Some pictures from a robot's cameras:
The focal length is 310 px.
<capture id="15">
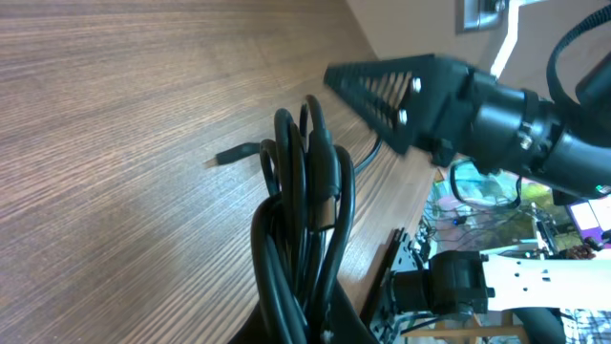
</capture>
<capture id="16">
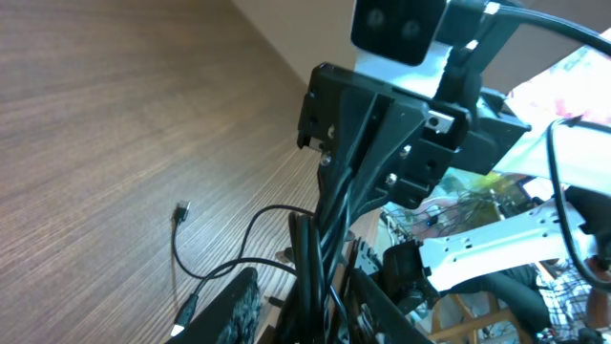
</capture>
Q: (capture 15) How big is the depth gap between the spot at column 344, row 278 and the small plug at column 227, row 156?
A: 8.4 centimetres.
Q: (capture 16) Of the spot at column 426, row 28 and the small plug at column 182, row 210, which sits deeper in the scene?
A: The small plug at column 182, row 210.
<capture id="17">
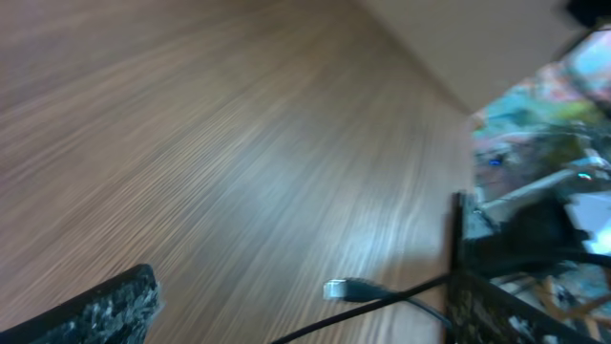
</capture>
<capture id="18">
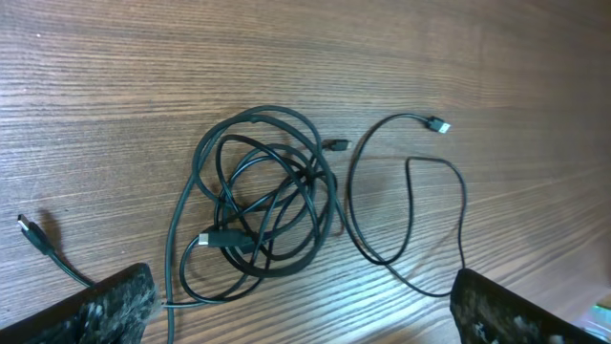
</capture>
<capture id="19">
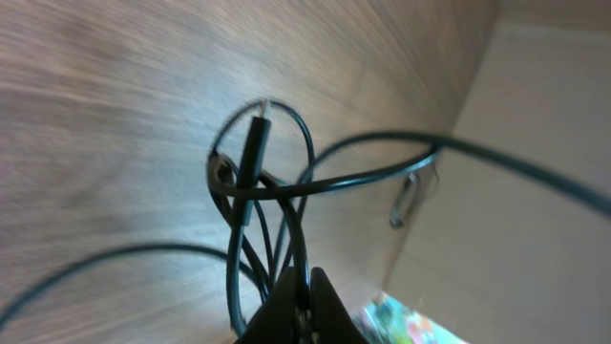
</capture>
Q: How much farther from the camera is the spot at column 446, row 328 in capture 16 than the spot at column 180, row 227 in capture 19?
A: 174.0 centimetres.
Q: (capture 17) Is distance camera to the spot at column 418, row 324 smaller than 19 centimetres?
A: No.
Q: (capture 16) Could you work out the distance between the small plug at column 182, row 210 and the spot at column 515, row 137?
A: 38.6 centimetres.
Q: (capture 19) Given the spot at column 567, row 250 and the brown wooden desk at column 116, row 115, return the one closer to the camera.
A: The brown wooden desk at column 116, row 115.
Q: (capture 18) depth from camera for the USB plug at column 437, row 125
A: 33.9 centimetres.
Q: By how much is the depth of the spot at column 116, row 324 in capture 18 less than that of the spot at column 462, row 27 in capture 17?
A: 68.7 centimetres.
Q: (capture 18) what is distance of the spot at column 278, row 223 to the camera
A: 26.1 centimetres.
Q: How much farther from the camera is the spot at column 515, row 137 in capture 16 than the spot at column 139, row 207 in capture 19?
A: 6.2 centimetres.
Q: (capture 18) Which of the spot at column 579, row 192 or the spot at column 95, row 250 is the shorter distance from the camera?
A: The spot at column 95, row 250.
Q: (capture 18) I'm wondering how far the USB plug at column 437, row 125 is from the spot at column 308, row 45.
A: 17.1 centimetres.
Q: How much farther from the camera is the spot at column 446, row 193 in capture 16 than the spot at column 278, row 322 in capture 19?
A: 253.7 centimetres.
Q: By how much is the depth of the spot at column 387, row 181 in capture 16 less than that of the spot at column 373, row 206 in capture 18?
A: 12.8 centimetres.
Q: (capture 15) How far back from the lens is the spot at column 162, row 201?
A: 31.0 centimetres.
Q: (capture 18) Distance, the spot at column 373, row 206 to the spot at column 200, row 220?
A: 16.8 centimetres.
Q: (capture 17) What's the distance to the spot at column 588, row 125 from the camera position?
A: 207.8 centimetres.
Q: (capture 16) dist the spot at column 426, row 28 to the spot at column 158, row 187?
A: 37.8 centimetres.
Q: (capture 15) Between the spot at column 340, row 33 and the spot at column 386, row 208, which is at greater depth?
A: The spot at column 340, row 33.
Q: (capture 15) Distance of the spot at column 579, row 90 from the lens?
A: 19.1 centimetres.
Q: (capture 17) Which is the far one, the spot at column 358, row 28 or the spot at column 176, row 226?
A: The spot at column 358, row 28.
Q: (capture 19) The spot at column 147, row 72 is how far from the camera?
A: 17.2 centimetres.
